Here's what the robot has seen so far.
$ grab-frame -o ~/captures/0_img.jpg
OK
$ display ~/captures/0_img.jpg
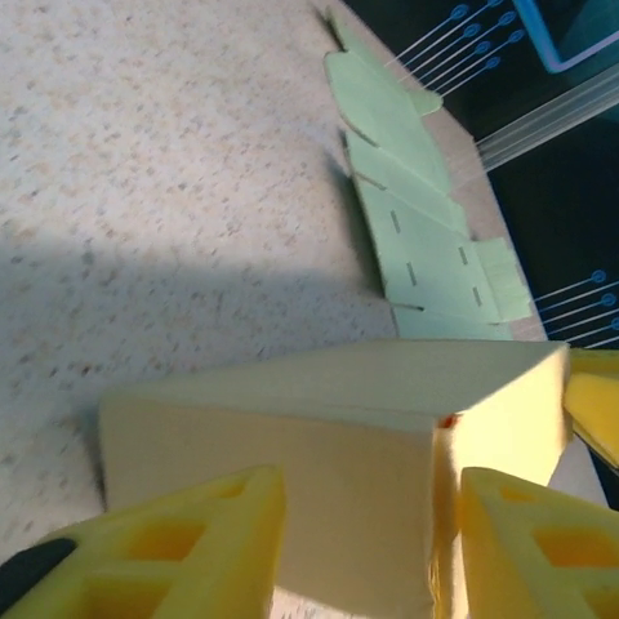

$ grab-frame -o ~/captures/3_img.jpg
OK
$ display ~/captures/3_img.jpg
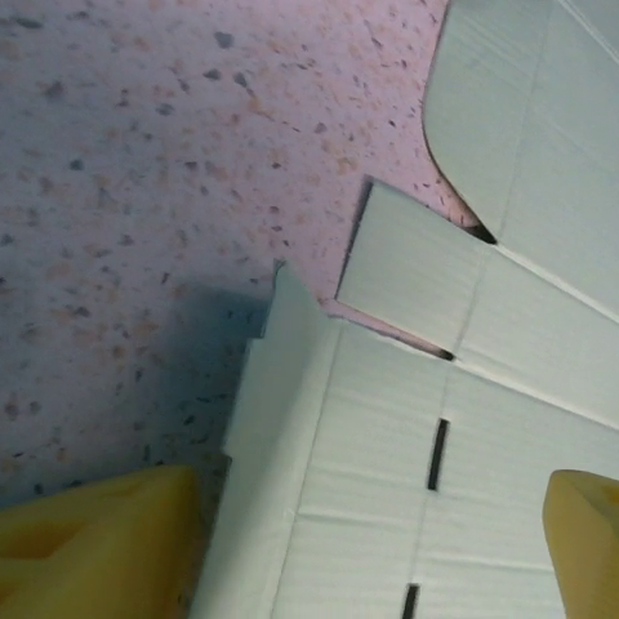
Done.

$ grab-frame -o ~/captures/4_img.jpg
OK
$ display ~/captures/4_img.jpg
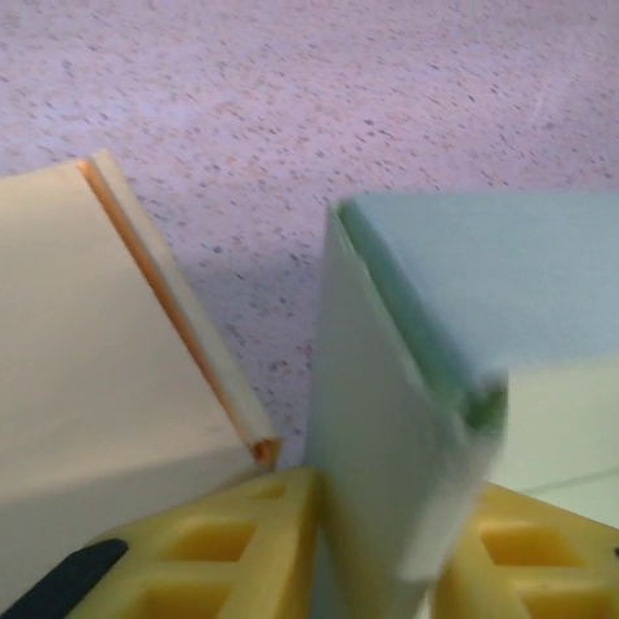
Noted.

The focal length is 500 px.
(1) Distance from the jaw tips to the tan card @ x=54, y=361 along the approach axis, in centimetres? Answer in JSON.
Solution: {"estimate_cm": 1.8}
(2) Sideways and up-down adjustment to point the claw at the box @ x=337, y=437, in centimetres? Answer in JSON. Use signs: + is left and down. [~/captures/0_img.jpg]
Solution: {"left_cm": 0.7, "down_cm": -0.5}
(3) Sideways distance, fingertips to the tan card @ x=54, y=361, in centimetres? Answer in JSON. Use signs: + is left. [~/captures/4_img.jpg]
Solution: {"left_cm": 6.5}
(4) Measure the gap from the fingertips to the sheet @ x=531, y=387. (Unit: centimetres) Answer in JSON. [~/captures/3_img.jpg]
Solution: {"estimate_cm": 9.9}
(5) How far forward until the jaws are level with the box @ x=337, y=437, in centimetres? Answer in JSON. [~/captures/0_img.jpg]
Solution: {"estimate_cm": 0.9}
